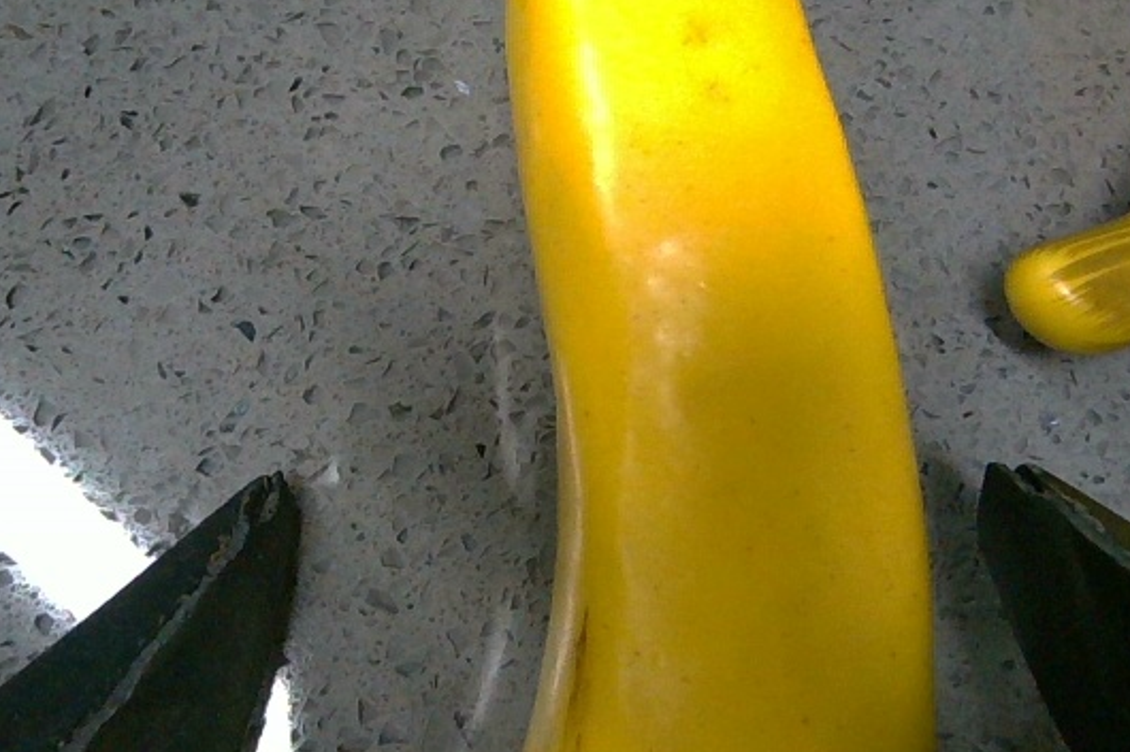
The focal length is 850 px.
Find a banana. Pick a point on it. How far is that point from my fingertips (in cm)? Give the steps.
Where the fingertips would meet: at (609, 494), depth: about 10.0 cm
Banana: at (738, 640), depth: about 7.4 cm
Forward = object depth - fingertip depth = 7.4 - 10.0 = -2.6 cm
Right of the fingertips: about 0.9 cm
Down from the fingertips: about 0.7 cm
Straight-line distance = sqrt(forward^2 + right^2 + down^2) = sqrt((-2.6)^2 + 0.9^2 + 0.7^2) = 2.8 cm
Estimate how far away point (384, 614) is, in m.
0.104
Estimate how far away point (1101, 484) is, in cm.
12.8
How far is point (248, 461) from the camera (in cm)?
10.5
